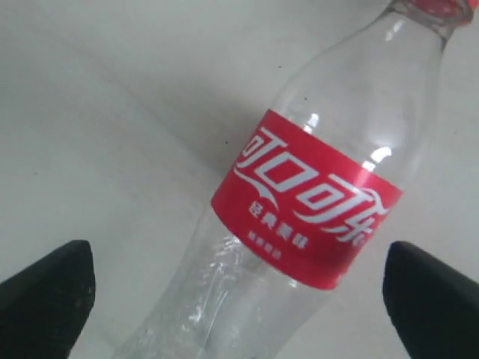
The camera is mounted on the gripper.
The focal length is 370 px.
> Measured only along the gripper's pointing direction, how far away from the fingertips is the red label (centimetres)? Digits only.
1.2
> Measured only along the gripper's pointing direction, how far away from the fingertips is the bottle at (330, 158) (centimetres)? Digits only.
1.6
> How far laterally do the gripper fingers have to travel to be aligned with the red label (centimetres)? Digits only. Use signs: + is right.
+2.0
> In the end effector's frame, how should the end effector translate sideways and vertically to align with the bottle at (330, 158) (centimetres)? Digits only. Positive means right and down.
[+3.0, -3.2]
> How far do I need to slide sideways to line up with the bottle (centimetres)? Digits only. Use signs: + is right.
+3.0
